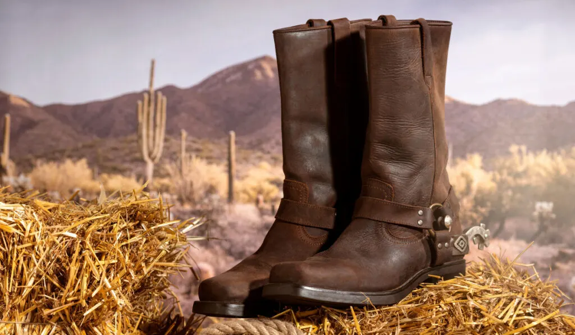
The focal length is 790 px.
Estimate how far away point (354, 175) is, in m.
1.078
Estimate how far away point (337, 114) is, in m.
1.059
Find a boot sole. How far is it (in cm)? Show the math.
Location: (359, 297)
Edges: (265, 297), (464, 273)
Span in the image = √((464 − 265)² + (297 − 273)²) = 200 px
Physical span ≈ 22.8 cm
Depth = focal length × physical span ÷ span in the image = 790 × 22.8 ÷ 200 = 90.1 cm
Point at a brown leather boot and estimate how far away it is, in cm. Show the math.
Location: (306, 159)
Edges: (255, 315), (350, 23)
Span in the image = √((350 − 255)² + (315 − 23)²) = 307 px
Physical span ≈ 41.1 cm
Depth = focal length × physical span ÷ span in the image = 790 × 41.1 ÷ 307 = 105.8 cm
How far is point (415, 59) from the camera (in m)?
0.962
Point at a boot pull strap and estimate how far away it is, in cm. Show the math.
Location: (341, 59)
Edges: (340, 19), (342, 114)
Span in the image = √((342 − 340)² + (114 − 19)²) = 95 px
Physical span ≈ 12.7 cm
Depth = focal length × physical span ÷ span in the image = 790 × 12.7 ÷ 95 = 105.6 cm
